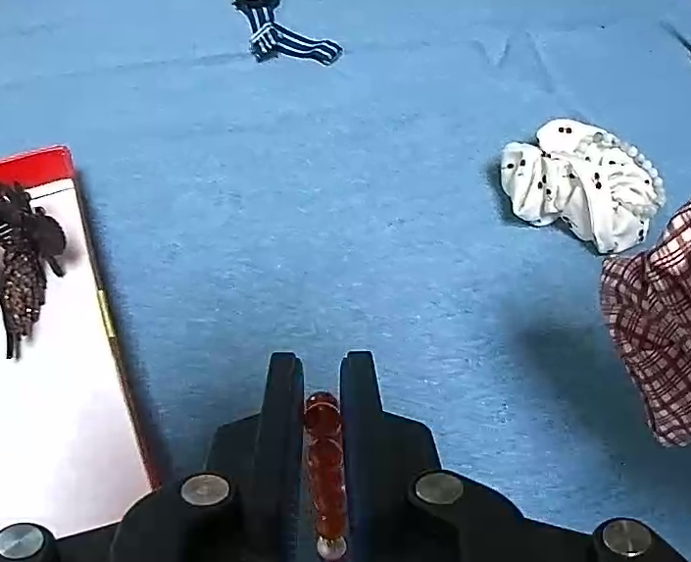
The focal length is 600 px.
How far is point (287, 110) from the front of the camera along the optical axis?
37.1cm

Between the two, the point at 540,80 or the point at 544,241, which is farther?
the point at 540,80

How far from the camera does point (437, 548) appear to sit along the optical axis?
7.6 centimetres

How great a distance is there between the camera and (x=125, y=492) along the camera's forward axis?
0.660ft

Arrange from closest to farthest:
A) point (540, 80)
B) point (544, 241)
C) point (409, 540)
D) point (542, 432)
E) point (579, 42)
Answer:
point (409, 540) → point (542, 432) → point (544, 241) → point (540, 80) → point (579, 42)

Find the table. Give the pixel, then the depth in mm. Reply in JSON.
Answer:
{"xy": [327, 167], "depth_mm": 332}

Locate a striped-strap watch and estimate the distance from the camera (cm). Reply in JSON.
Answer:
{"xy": [273, 0], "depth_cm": 47.8}

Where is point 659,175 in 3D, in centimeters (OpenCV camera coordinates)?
(19.5, -6.1, 33.3)

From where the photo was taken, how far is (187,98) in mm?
380

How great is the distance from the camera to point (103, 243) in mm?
290

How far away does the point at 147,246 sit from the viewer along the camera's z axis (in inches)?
11.39

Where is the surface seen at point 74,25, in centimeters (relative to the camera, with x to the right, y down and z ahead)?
(-24.4, -22.4, 46.5)

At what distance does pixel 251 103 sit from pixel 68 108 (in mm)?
131

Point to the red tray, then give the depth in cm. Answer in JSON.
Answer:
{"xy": [77, 383], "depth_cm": 23.0}

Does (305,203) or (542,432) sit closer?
(542,432)

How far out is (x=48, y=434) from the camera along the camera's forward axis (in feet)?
0.697

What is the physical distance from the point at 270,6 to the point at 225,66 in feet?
0.337

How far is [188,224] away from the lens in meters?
0.300

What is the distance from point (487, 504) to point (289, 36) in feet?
1.358

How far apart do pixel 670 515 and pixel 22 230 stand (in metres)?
0.297

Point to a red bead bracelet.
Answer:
[324,466]
